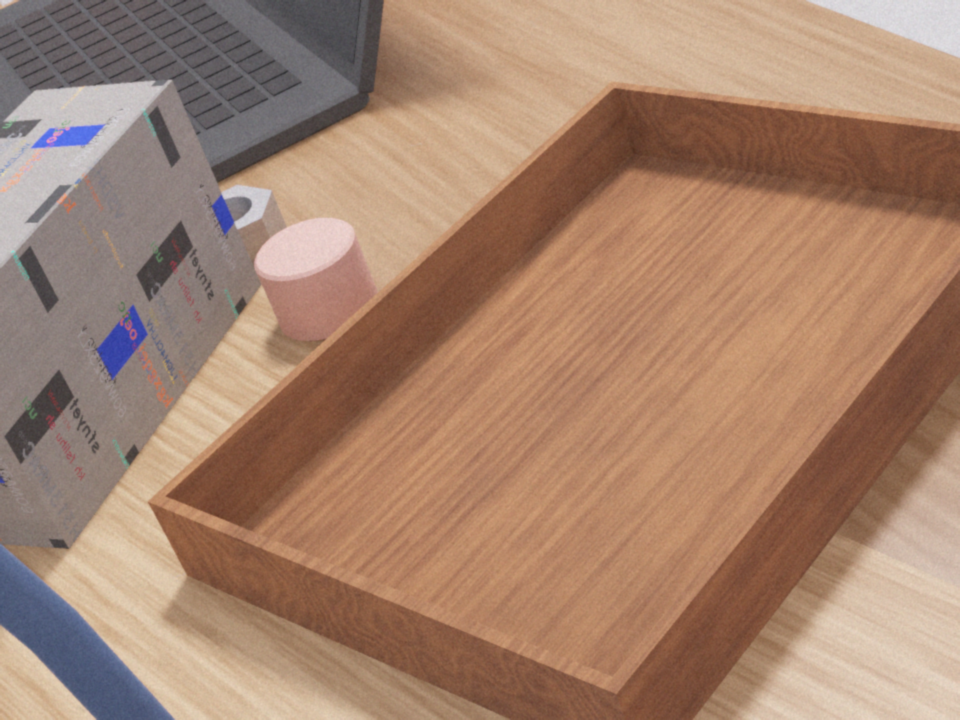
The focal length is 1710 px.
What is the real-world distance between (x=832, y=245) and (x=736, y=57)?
0.562 ft

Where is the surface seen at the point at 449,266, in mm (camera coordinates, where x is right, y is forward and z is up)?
(-12, 654, 36)

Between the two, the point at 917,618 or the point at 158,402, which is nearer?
the point at 917,618

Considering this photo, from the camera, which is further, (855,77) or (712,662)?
(855,77)

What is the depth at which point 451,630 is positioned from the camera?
1.589 feet

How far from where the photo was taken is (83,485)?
62.8cm

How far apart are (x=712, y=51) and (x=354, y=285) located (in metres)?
0.220

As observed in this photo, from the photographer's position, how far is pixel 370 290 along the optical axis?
68.9 cm

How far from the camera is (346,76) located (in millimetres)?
844

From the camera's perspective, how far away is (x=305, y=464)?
618 millimetres

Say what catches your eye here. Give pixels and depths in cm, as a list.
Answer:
- cylinder (314, 277): 66.7 cm

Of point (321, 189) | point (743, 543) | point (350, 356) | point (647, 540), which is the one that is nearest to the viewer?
point (743, 543)

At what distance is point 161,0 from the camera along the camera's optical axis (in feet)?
3.286

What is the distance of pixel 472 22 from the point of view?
2.902 feet

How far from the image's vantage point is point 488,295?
0.671 meters

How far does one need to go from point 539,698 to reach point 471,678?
28 mm

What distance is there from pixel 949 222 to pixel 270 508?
267 mm

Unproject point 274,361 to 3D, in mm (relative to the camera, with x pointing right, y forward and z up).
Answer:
(-82, 683, -1)
